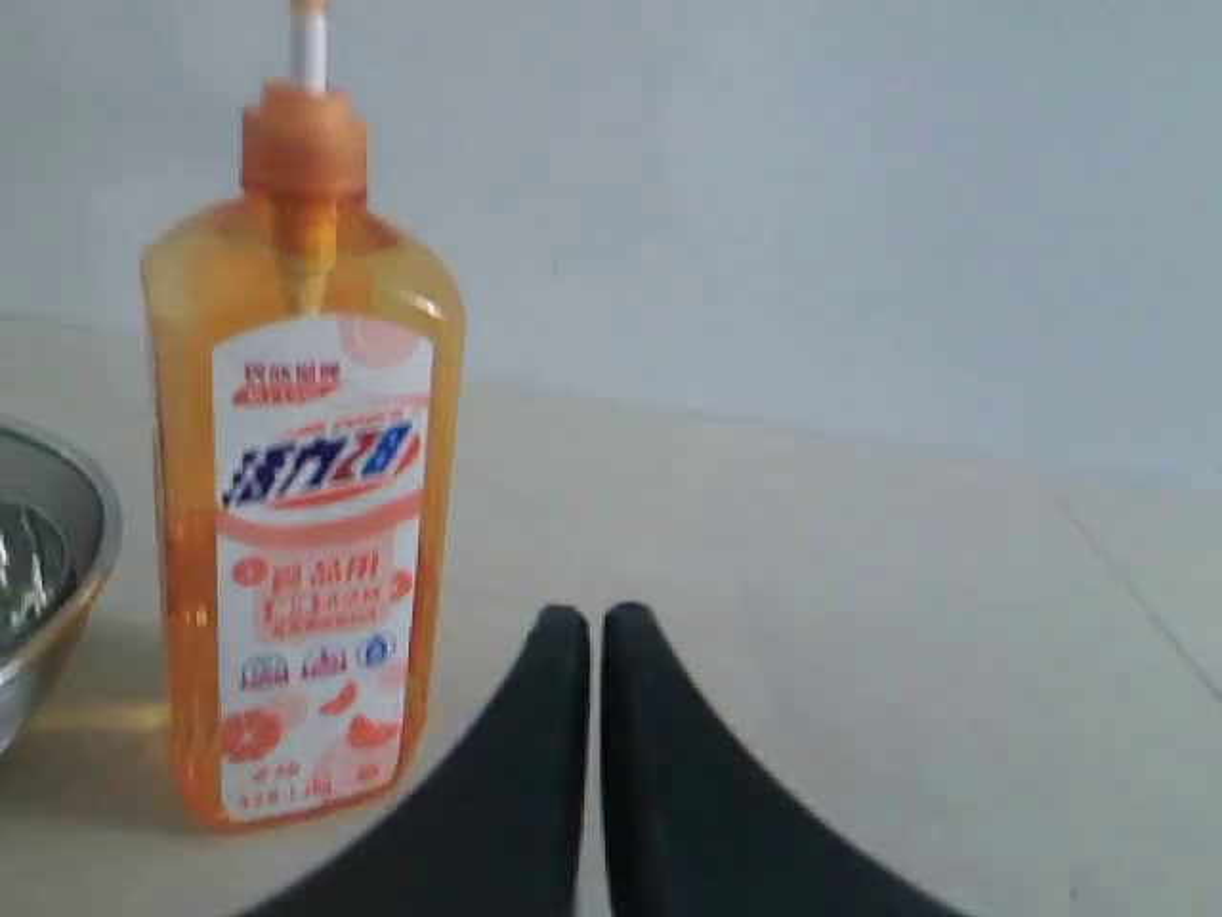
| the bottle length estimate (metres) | 0.25 |
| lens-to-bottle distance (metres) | 0.30 |
